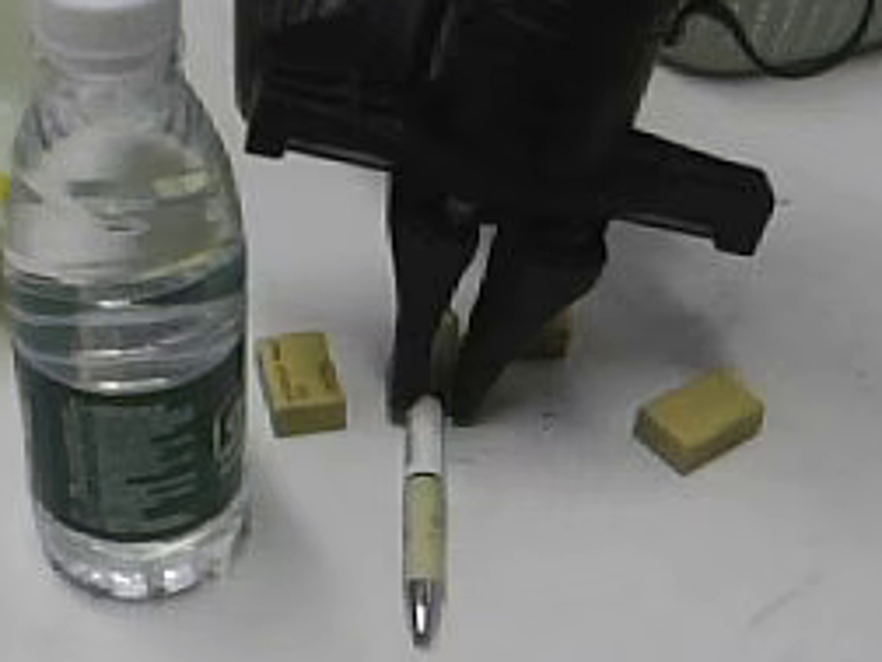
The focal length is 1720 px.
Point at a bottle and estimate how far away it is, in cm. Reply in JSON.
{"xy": [124, 225], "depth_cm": 36.6}
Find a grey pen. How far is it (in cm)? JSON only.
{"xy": [425, 418], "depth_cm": 50.0}
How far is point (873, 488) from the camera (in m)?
0.490
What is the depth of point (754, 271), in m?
0.557
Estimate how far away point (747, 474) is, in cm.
49.4
